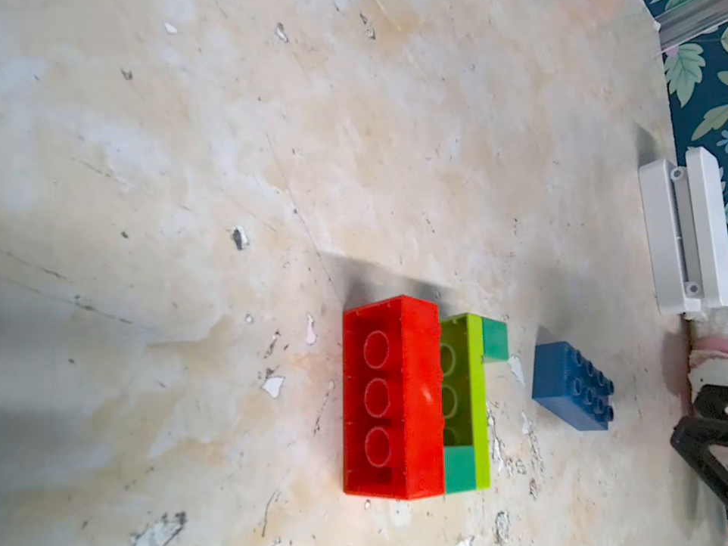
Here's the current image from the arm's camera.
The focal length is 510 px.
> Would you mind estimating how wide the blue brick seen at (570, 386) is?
I'd put it at 35 millimetres.
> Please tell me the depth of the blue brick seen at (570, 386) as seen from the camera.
Around 282 millimetres.
